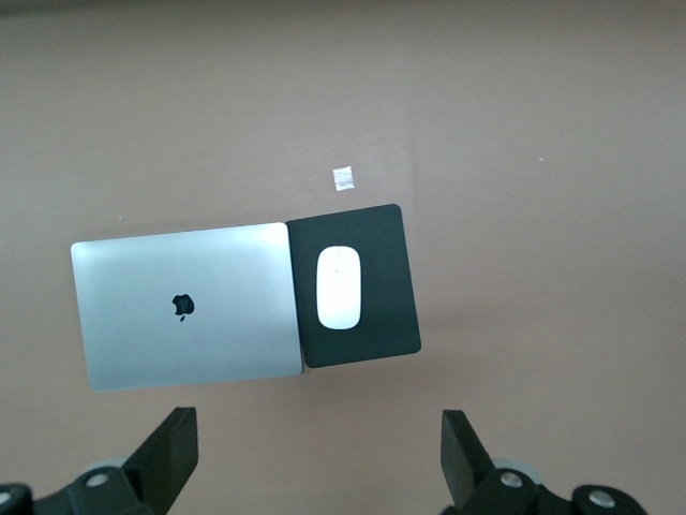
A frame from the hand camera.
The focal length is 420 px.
Query: Which direction, left or right as seen by the camera, moves the white mouse horizontally farther from the silver laptop?
A) left
B) right
Result: B
Query: If the photo were cut vertically halfway between the silver laptop and the white mouse, would the white mouse be on the left or right piece?
A) right
B) left
Result: A
Query: Would a sleeve tailored to the silver laptop be too loose on the white mouse?
A) no
B) yes
Result: B
Query: Which would be more likely to stick out past the edges of a small coaster if placed on it, the silver laptop or the white mouse?
A) the silver laptop
B) the white mouse
Result: A
